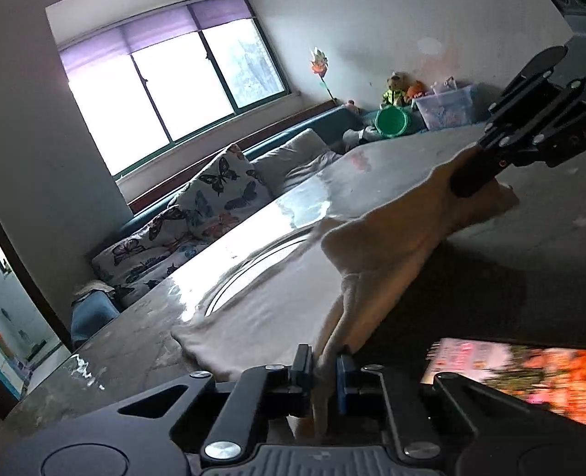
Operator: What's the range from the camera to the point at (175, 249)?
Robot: It's roughly 1.83 metres from the lens.
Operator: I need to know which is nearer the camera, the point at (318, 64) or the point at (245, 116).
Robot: the point at (318, 64)
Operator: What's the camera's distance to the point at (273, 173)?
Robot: Roughly 2.22 metres.
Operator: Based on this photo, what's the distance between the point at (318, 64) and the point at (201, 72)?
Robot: I get 1.12 metres.
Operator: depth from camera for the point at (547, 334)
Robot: Approximately 0.17 metres.
